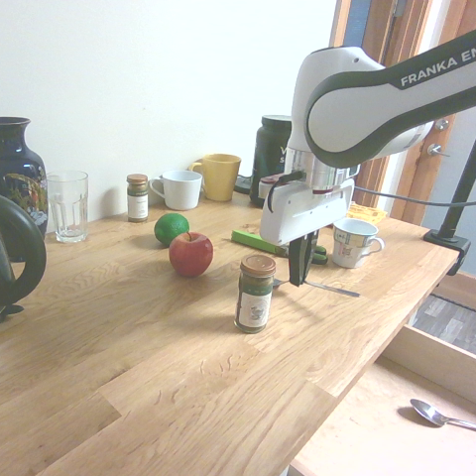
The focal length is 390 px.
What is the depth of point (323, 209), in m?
0.596
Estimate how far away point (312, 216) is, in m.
0.581
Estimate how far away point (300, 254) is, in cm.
61.0
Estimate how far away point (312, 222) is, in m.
0.586
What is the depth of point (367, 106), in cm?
38.2
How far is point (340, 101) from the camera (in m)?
0.395
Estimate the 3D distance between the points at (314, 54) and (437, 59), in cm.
18.6
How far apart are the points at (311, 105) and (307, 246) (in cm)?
25.4
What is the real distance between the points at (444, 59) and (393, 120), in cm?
6.1
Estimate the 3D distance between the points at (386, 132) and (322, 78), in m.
0.152
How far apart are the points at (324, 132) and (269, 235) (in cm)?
17.3
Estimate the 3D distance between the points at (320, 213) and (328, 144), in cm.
19.6
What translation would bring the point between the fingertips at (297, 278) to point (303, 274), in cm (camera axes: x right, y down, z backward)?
0.6, -0.8, 1.5
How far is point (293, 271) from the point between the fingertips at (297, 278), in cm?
1.9
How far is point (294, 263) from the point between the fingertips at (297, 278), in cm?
3.4
